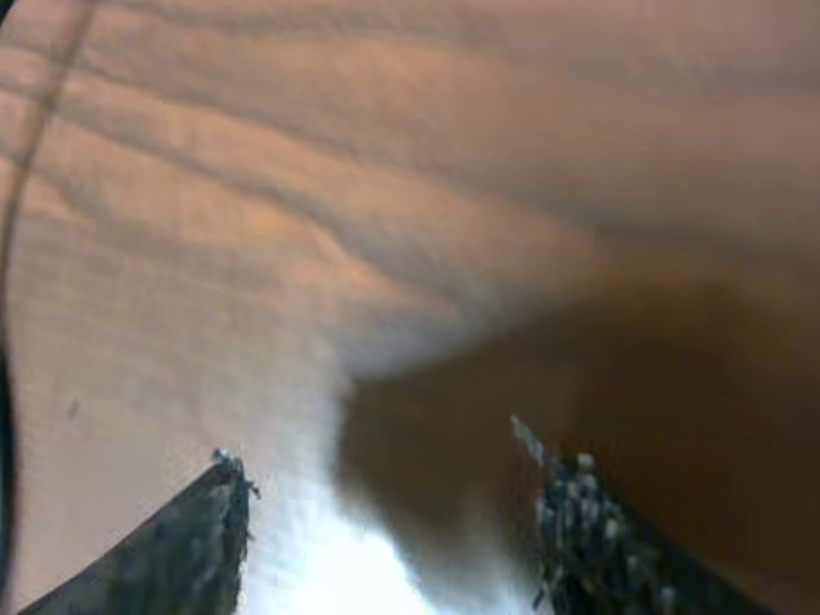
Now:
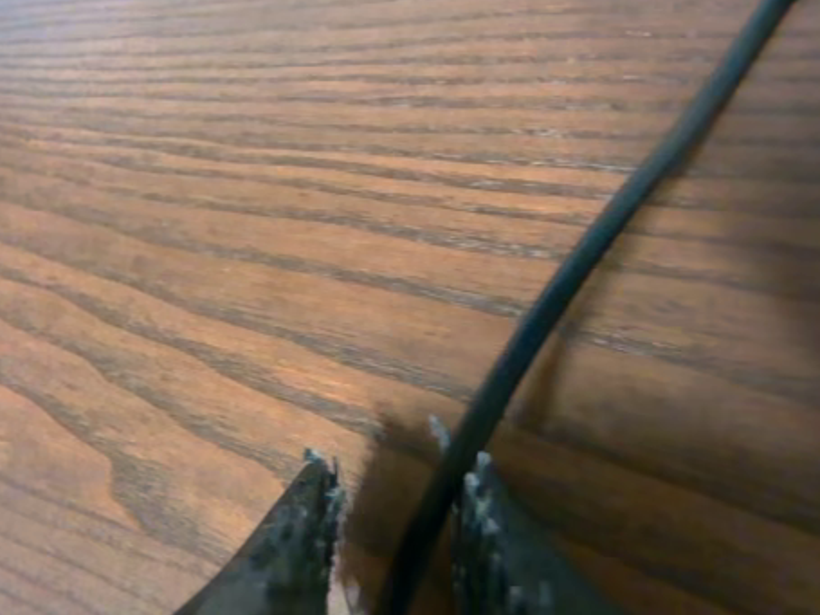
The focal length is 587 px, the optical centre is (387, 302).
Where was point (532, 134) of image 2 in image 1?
out of view
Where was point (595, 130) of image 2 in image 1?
out of view
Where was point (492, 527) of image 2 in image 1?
on the gripper
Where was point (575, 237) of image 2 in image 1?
out of view
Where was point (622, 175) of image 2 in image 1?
out of view
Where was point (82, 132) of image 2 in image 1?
out of view
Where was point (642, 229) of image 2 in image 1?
out of view
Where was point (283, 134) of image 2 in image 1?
out of view
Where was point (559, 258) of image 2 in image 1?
out of view
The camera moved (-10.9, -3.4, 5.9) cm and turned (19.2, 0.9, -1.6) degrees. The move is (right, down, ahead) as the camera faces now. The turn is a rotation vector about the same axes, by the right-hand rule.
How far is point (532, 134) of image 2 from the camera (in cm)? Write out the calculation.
In image 1: out of view, so can't triangulate
Estimated depth ≈ 12.2 cm
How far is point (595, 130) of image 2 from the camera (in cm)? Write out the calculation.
In image 1: out of view, so can't triangulate
Estimated depth ≈ 11.8 cm
